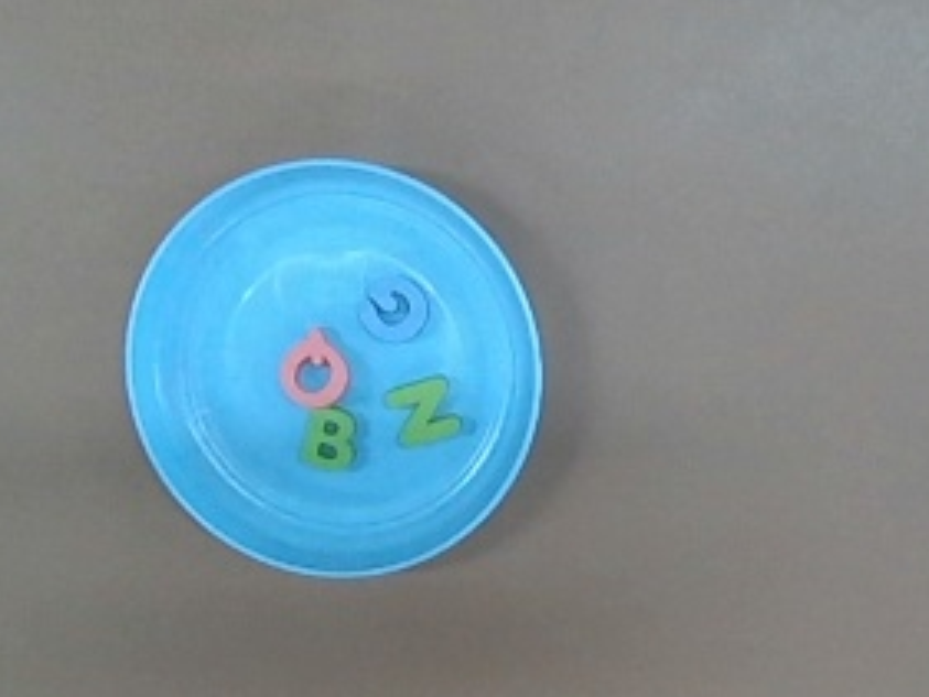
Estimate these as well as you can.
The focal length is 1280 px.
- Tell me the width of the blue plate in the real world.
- My estimate is 19.9 centimetres.
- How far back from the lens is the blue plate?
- Somewhere near 61.8 centimetres.
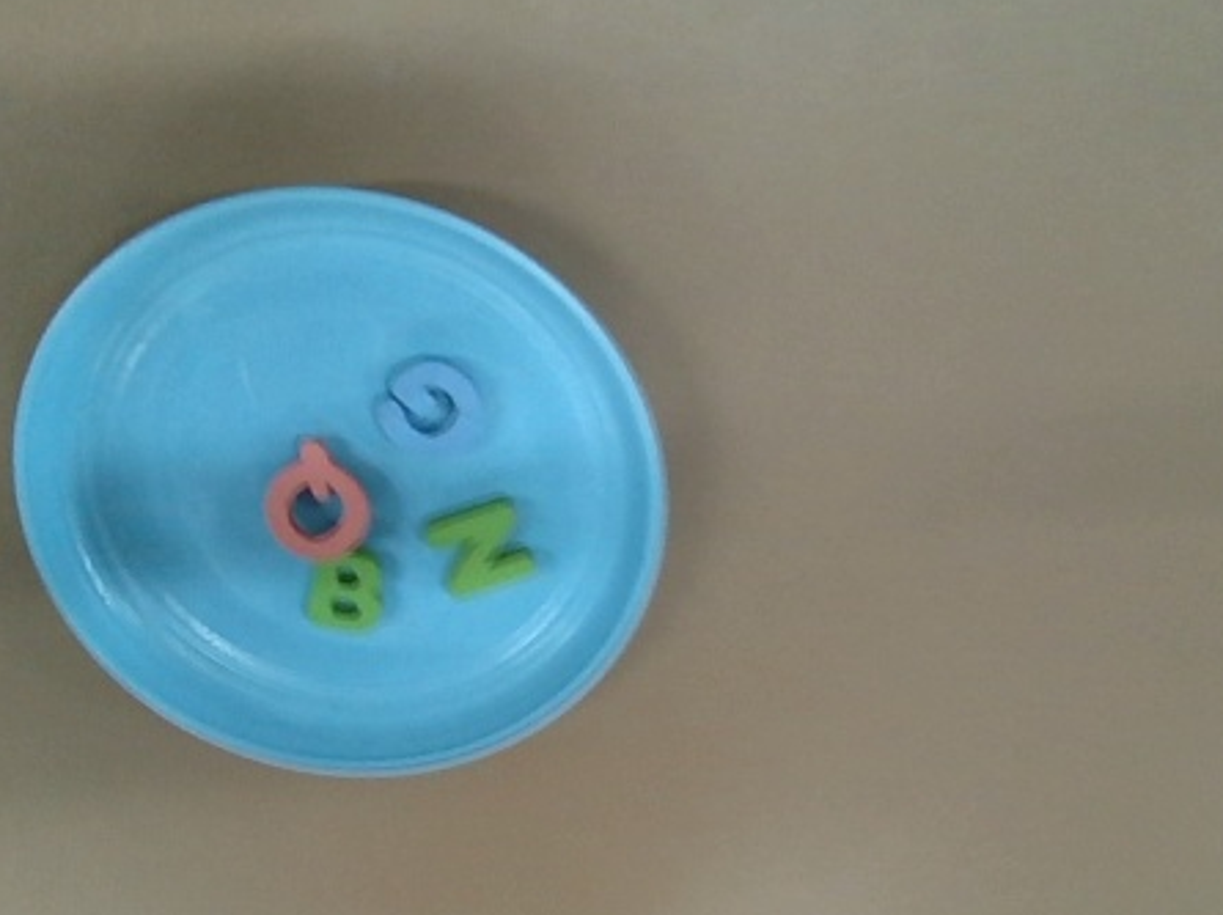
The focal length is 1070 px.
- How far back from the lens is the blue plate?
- Somewhere near 32.3 centimetres.
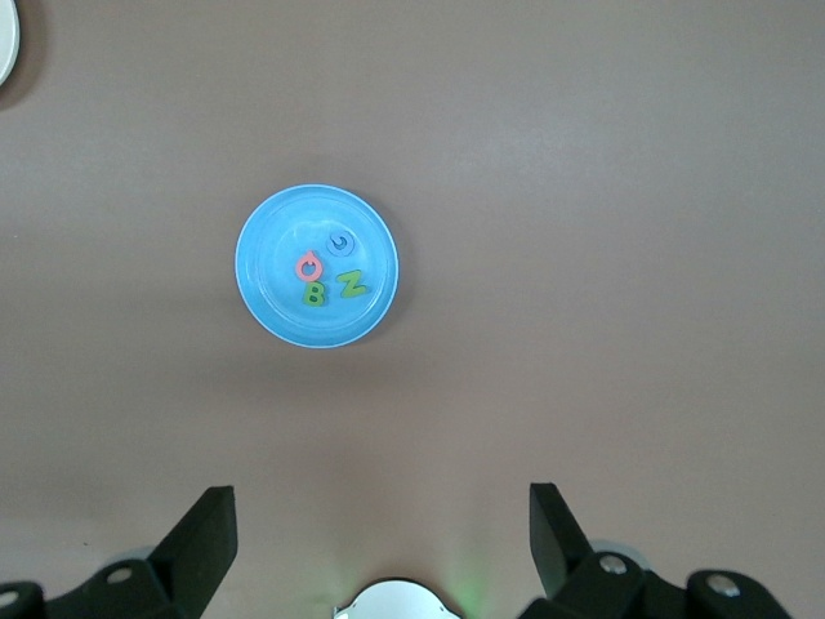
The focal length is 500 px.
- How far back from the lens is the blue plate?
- Somewhere near 61.5 centimetres.
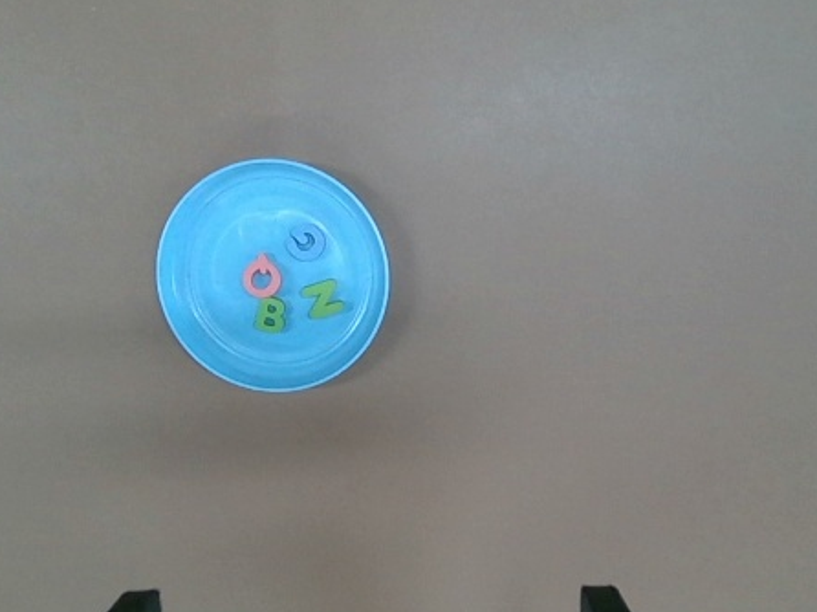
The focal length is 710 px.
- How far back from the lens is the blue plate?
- Somewhere near 61.6 centimetres.
